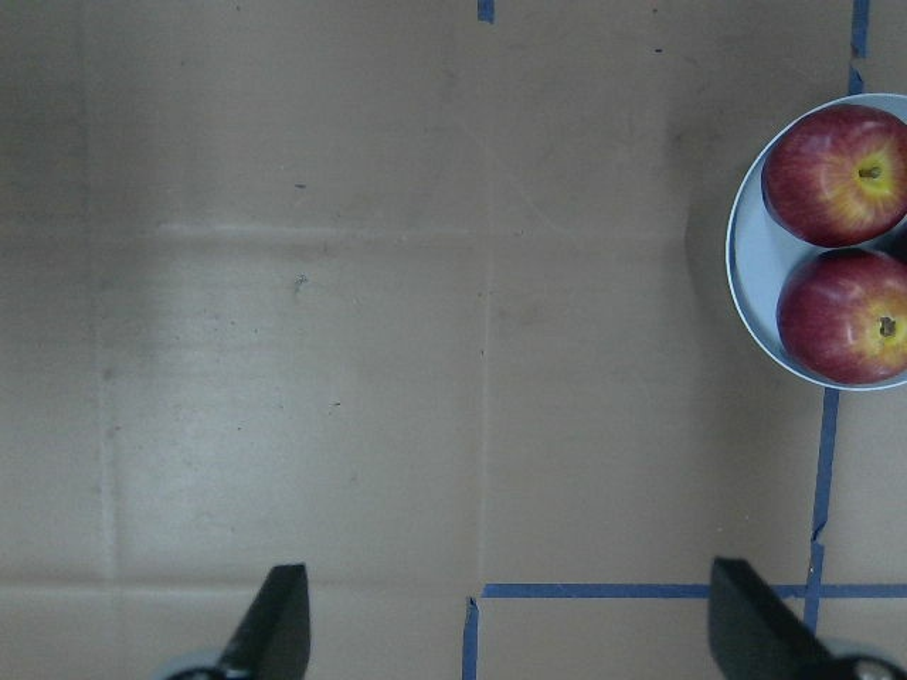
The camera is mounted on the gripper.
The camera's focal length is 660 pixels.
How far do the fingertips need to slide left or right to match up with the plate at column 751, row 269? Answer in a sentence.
Seen from the wrist camera, the plate at column 751, row 269 is offset from the fingertips by 17.3 cm to the right.
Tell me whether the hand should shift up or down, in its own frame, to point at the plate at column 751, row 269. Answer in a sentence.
In the end effector's frame, pointing straight at the plate at column 751, row 269 requires the gripper to move up.
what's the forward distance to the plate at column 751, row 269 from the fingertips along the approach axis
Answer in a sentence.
To be level with the plate at column 751, row 269, the gripper must still advance 26.9 cm.
